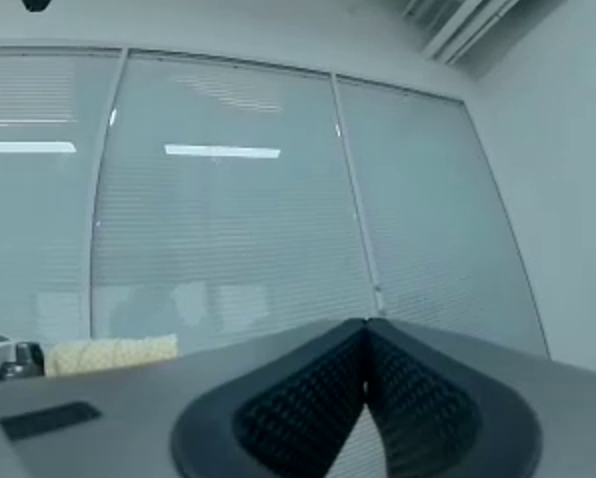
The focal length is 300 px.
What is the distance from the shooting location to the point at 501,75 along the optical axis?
173.0cm

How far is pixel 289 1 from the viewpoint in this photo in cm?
165.5

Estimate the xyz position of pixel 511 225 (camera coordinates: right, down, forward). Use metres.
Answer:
(1.357, -0.045, 1.644)

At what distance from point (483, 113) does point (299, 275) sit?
6.124 ft

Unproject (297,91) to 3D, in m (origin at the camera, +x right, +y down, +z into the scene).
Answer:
(-0.030, -0.777, 1.498)

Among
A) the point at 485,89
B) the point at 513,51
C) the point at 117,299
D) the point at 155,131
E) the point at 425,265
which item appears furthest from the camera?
the point at 485,89

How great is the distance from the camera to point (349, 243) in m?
1.338

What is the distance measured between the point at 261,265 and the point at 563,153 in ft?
6.106

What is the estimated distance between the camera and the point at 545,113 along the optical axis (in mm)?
1435

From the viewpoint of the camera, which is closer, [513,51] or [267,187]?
[267,187]

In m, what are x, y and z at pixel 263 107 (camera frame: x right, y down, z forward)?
(-0.192, -0.637, 1.419)

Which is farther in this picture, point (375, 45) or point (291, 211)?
point (375, 45)

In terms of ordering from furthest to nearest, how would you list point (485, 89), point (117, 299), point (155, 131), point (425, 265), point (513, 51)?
point (485, 89) > point (513, 51) > point (425, 265) > point (155, 131) > point (117, 299)

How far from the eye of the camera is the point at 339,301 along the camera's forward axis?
4.129 ft

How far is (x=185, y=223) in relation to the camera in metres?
1.200

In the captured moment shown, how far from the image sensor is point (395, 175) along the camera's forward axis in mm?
1505

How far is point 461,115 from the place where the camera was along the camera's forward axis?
1.809m

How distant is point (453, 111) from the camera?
70.57 inches

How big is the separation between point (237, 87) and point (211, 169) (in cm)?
47.4

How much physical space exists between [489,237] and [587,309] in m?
0.764

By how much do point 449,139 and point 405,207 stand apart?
26.62 inches

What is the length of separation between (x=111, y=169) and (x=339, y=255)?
3.300 ft

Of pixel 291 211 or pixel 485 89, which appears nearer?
pixel 291 211
